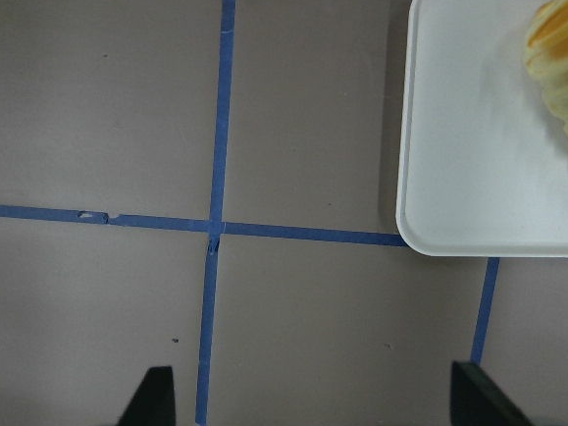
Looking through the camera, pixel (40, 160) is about 36 cm away.
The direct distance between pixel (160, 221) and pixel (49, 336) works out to 14 cm.
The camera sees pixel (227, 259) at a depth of 38 cm.
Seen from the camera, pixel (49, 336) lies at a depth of 39 cm.
